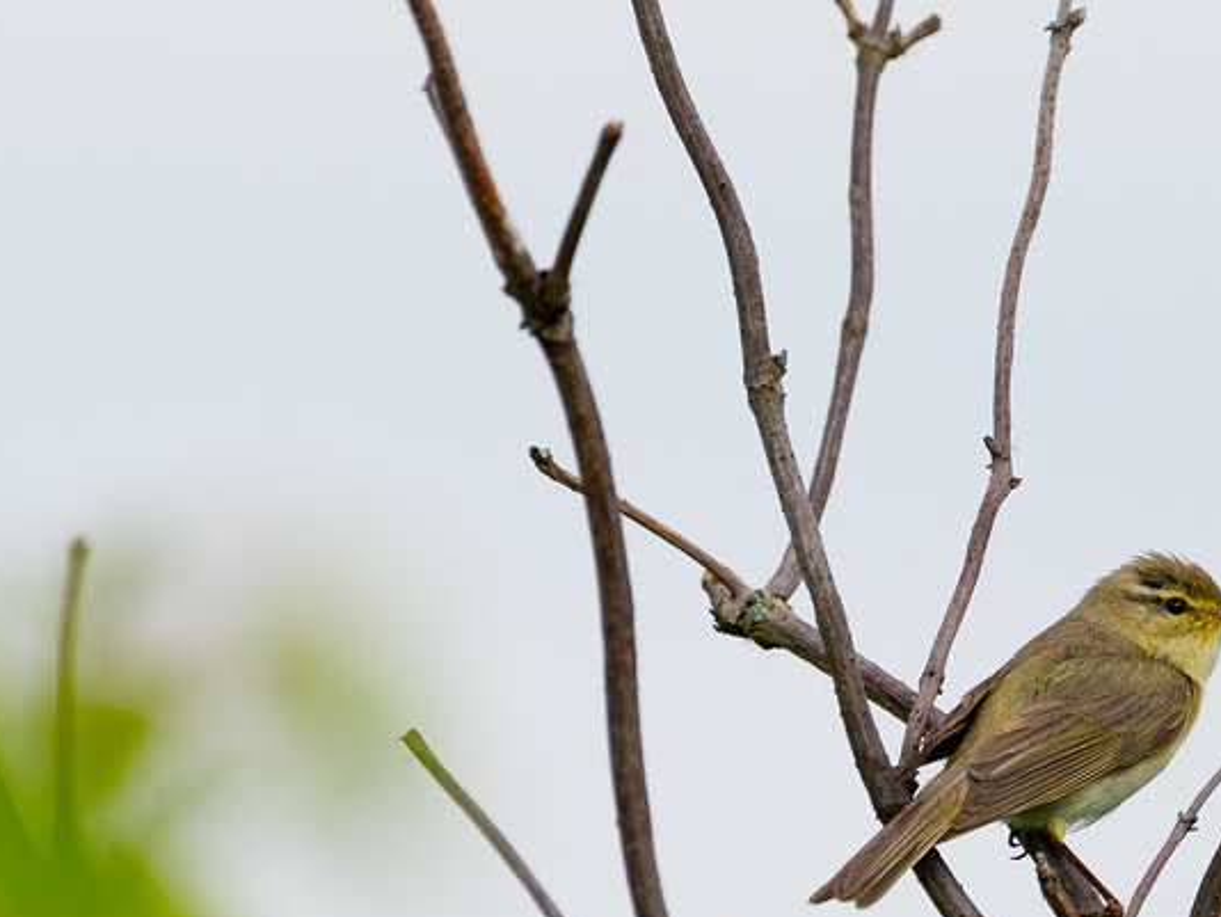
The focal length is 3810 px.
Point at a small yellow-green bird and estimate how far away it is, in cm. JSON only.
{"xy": [1062, 719], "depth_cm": 74.6}
